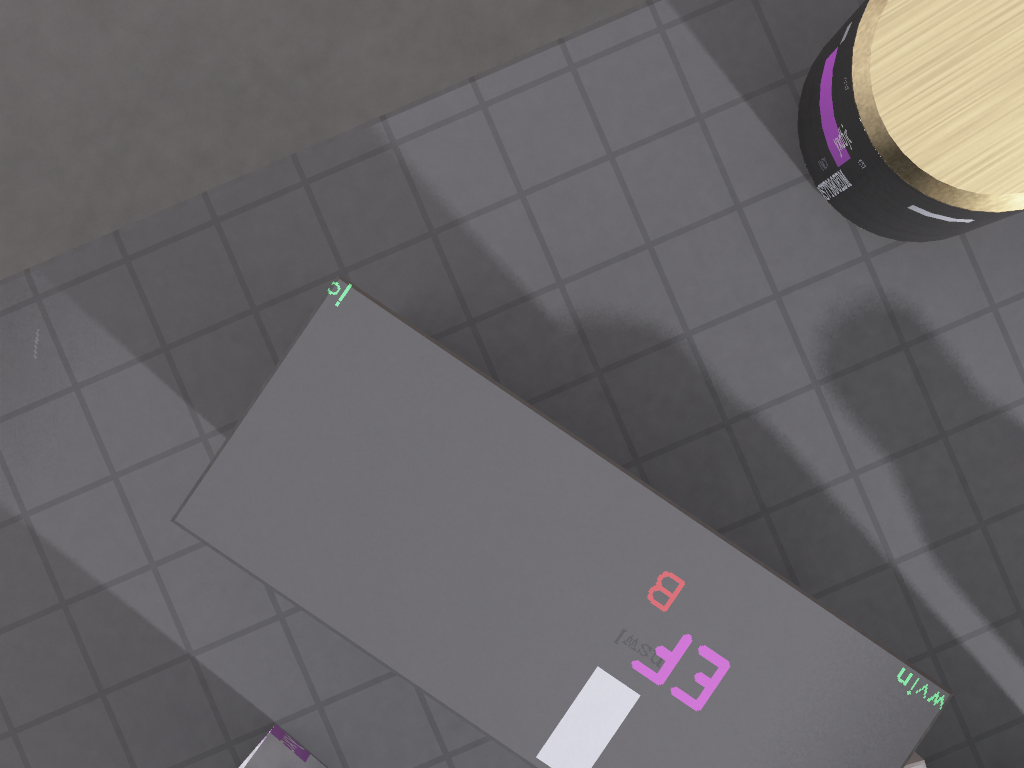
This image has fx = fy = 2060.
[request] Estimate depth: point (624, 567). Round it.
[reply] It's 0.44 meters away.
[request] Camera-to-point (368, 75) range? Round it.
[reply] Approximately 1.33 meters.
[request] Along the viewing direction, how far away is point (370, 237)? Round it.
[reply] 0.64 meters.
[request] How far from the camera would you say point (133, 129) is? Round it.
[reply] Somewhere near 1.33 meters.
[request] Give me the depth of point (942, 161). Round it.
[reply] The camera is 0.53 meters from point (942, 161).
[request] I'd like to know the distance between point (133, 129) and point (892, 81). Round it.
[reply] roughly 0.88 meters
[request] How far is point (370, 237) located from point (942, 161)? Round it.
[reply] Approximately 0.19 meters.
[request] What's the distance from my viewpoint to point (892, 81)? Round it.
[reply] 0.53 meters from the camera.
